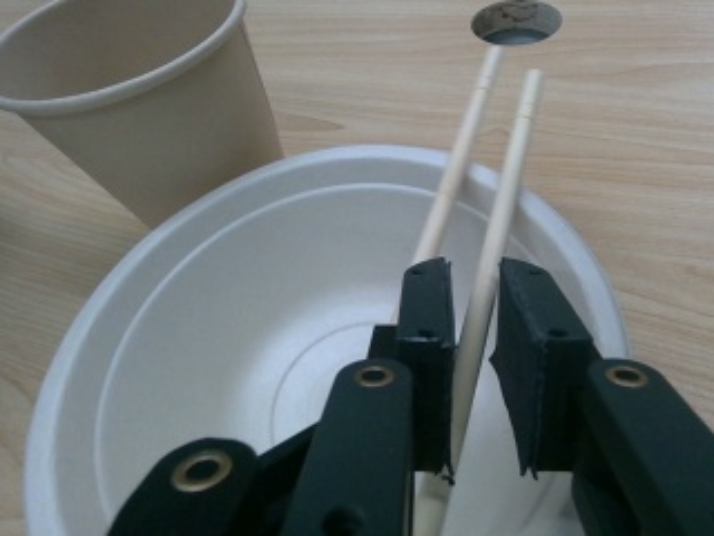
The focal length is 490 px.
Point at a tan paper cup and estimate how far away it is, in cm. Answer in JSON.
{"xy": [137, 101], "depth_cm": 12.2}
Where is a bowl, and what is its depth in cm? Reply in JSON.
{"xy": [184, 257], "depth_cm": 14.4}
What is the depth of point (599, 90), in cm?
22.9
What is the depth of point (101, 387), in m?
0.126
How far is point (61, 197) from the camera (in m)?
0.230
